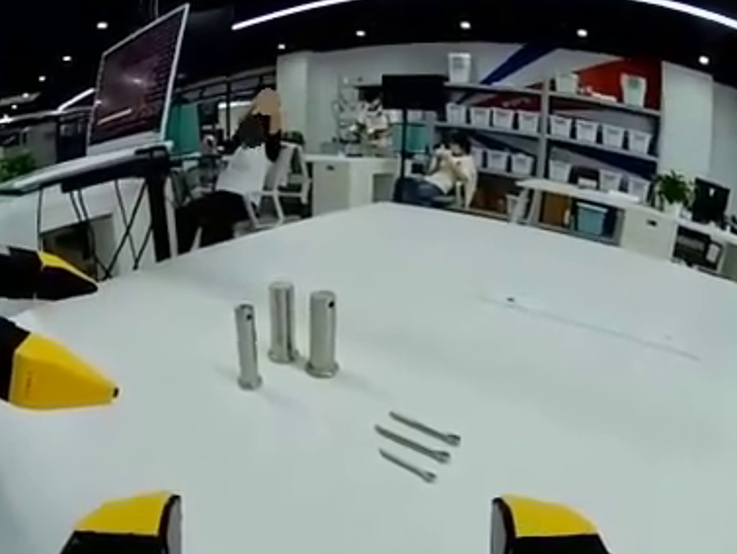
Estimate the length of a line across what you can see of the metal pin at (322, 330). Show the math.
Physical size ≈ 6.9 cm
Edge pixels: (322, 291), (322, 377)
Apparent size = 377 − 291 = 86 px
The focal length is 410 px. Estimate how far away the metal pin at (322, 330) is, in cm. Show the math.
Depth = focal length × physical size / apparent size = 410 × 6.9 / 86 = 32.9 cm
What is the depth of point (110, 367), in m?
0.328
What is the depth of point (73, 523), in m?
0.177
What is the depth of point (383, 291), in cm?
49.7
